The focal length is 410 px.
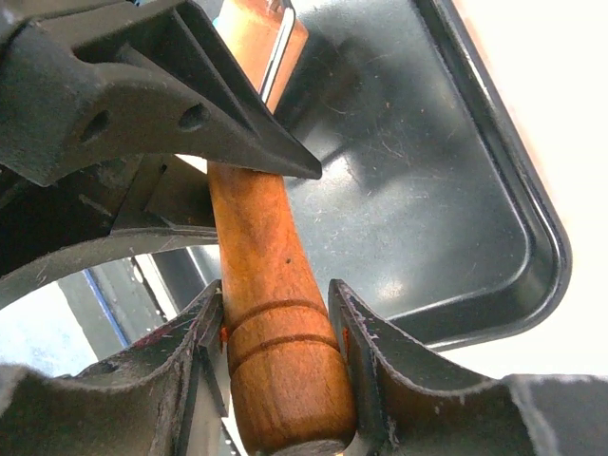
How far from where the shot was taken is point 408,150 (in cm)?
21.2

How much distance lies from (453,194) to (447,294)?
5.5 cm

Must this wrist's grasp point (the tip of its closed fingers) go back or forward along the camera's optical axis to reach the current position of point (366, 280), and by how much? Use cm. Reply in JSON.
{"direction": "forward", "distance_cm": 9.4}

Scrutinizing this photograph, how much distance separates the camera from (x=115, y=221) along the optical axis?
124 millimetres

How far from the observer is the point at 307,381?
0.309ft

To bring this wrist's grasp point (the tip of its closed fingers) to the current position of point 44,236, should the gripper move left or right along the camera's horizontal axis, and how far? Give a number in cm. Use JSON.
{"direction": "left", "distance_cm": 6.1}

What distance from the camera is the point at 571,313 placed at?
0.642ft

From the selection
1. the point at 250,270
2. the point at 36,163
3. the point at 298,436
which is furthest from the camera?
the point at 250,270

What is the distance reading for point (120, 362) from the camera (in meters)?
0.076

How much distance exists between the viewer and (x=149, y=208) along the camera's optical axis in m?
0.139

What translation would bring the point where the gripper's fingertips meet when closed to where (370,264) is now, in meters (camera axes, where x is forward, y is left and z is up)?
(0.090, -0.046, 0.000)

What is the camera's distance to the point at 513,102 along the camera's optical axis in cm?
18.5

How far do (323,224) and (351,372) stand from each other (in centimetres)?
15.1

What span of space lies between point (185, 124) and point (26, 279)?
0.057 m

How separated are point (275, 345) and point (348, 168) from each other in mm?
148

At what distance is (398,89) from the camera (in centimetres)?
20.7

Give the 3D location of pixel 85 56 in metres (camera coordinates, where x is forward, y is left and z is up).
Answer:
(0.072, 0.039, 0.031)

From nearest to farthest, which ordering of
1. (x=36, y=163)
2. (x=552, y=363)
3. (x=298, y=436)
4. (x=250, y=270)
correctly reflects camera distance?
(x=36, y=163) → (x=298, y=436) → (x=250, y=270) → (x=552, y=363)

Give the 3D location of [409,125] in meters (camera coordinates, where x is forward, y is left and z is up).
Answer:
(0.209, -0.053, 0.052)

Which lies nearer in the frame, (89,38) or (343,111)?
(89,38)

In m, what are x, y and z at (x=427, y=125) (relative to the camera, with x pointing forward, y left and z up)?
(0.205, -0.061, 0.051)

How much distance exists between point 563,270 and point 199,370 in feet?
0.578

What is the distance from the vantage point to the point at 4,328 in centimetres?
48.8

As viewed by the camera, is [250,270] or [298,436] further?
[250,270]

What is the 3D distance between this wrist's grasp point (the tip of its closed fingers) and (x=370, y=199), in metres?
0.099

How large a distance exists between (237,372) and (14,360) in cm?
54.3

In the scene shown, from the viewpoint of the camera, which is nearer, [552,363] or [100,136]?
[100,136]
